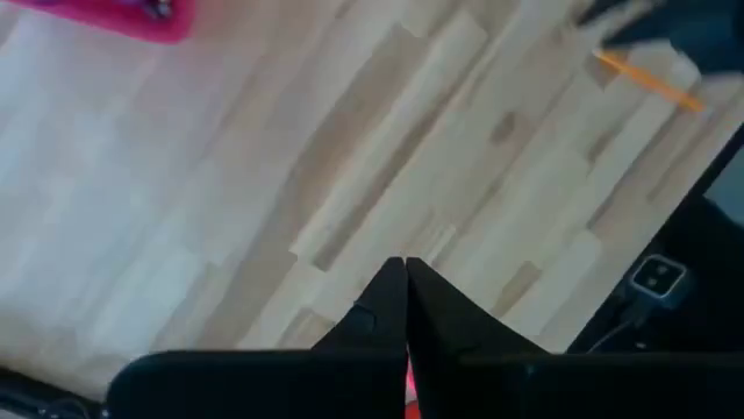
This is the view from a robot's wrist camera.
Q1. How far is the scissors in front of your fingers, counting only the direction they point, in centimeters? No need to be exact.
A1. 19

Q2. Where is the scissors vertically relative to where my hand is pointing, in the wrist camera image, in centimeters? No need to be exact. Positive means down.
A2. -9

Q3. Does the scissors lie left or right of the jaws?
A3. right

